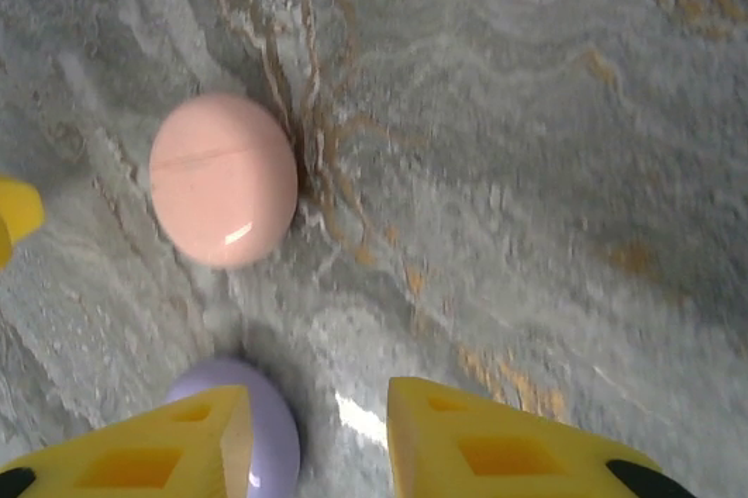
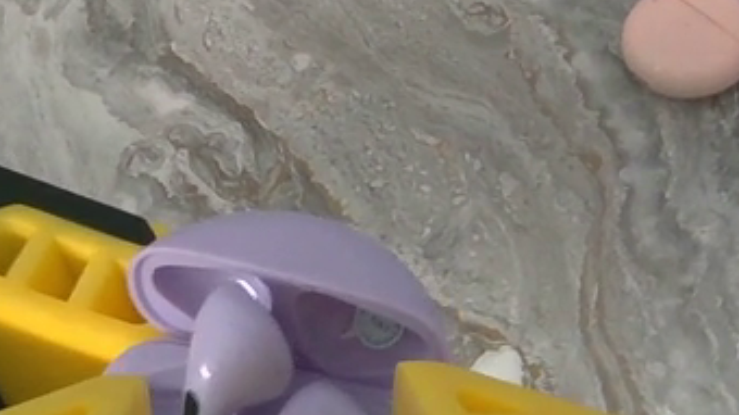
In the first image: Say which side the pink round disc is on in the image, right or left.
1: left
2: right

1

